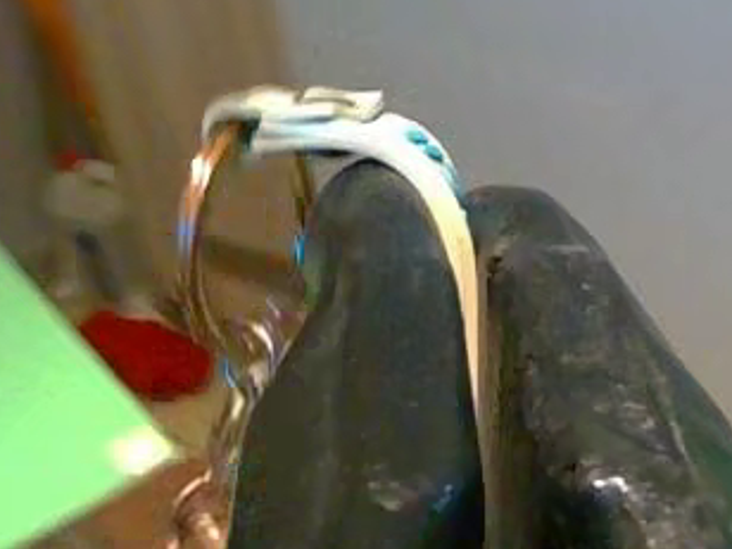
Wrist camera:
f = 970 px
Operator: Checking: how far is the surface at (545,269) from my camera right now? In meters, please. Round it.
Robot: 0.07 meters
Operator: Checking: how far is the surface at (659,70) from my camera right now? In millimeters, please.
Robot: 518 millimeters
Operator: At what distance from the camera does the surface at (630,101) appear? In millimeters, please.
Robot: 540 millimeters
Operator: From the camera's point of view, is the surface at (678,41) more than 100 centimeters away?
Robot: no
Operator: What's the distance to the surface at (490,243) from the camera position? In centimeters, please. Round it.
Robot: 8 centimeters
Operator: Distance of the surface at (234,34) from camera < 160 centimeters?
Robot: yes
